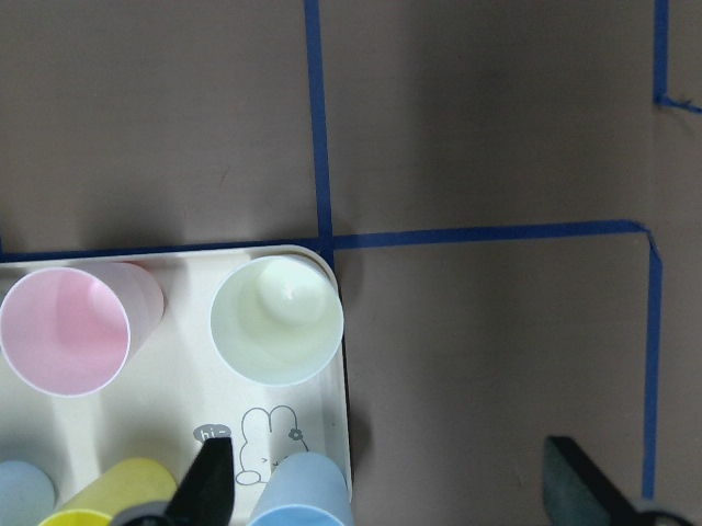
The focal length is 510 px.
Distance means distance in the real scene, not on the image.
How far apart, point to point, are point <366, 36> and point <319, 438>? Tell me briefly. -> About 29 cm apart.
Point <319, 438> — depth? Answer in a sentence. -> It's about 39 cm away.
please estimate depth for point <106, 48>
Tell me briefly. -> 34 cm, roughly.
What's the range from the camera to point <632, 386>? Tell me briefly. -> 38 cm from the camera.
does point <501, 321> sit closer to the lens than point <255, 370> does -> No
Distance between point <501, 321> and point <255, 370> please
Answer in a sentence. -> They're about 18 cm apart.
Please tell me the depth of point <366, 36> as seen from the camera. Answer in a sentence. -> I'd estimate 34 cm.
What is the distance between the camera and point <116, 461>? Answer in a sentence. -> I'd say 39 cm.
